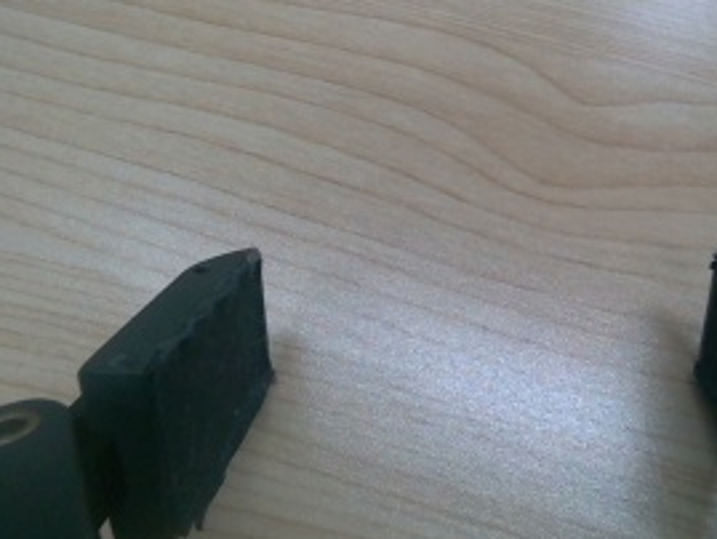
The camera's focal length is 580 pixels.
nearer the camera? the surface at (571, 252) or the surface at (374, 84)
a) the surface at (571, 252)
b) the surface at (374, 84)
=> a
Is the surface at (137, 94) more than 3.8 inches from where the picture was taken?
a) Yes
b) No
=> a
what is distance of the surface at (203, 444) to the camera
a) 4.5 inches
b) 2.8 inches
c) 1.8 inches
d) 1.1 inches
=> b
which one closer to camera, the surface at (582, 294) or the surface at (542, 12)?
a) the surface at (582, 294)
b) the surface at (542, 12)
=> a
